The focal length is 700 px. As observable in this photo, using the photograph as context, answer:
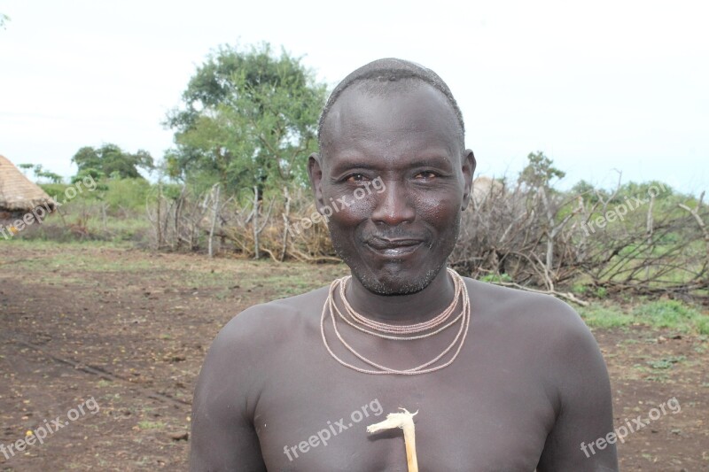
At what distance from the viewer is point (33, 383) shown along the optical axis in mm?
5469

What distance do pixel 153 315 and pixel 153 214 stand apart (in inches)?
409

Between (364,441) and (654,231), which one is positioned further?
(654,231)

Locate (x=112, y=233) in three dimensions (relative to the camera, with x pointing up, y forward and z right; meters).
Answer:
(0.08, 20.25, -6.97)

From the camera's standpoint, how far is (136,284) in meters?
10.9

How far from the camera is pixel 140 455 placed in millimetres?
4191

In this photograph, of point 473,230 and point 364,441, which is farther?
point 473,230

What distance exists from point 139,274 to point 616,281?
7.77 meters

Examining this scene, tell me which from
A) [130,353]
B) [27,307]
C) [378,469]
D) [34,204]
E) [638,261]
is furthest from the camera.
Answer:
[34,204]

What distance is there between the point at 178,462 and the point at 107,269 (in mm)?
9380

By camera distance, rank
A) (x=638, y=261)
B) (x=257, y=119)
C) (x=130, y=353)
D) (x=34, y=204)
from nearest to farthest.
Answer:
(x=130, y=353) < (x=638, y=261) < (x=34, y=204) < (x=257, y=119)

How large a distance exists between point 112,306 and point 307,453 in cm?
786

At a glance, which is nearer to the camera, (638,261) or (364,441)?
(364,441)

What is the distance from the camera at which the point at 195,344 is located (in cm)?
694

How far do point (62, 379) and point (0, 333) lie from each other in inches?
73.5

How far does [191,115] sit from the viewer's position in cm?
2942

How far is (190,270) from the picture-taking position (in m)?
13.2

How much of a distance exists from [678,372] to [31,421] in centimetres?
506

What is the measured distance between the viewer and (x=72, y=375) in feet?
18.6

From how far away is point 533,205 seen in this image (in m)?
9.80

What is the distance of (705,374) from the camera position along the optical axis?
5.92m

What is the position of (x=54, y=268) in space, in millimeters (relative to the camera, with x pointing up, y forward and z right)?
(-583, 12516, -5334)

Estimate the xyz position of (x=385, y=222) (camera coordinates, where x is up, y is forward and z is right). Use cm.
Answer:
(3, 148, 6)
